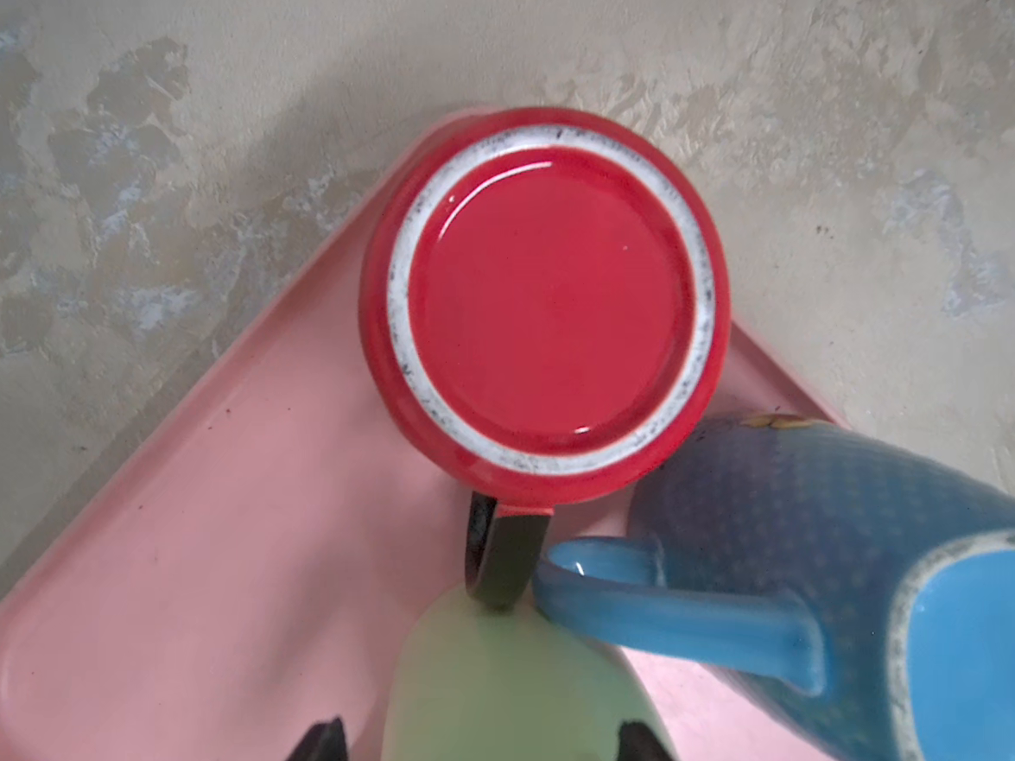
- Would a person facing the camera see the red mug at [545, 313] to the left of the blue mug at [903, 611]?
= no
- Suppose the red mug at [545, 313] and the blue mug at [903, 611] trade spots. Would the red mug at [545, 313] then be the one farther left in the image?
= no
